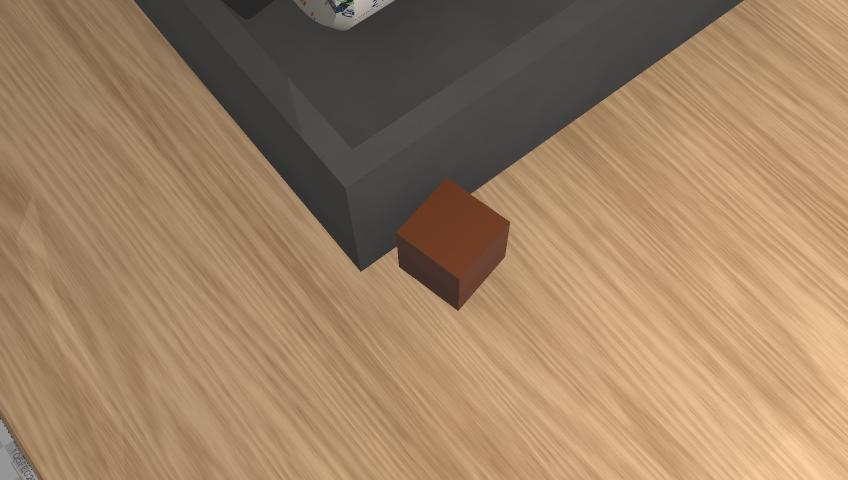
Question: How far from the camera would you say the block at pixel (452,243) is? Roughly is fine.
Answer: About 380 millimetres

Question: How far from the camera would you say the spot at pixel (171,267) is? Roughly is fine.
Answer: About 414 millimetres

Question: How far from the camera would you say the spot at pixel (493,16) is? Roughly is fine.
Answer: About 470 millimetres

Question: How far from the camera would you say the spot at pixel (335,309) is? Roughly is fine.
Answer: About 404 millimetres

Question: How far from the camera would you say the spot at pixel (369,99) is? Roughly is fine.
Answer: About 449 millimetres

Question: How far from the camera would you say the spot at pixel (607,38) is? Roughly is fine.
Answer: About 400 millimetres

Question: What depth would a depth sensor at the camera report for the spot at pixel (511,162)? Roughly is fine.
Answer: About 433 millimetres

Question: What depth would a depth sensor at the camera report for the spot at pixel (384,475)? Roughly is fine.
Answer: About 372 millimetres

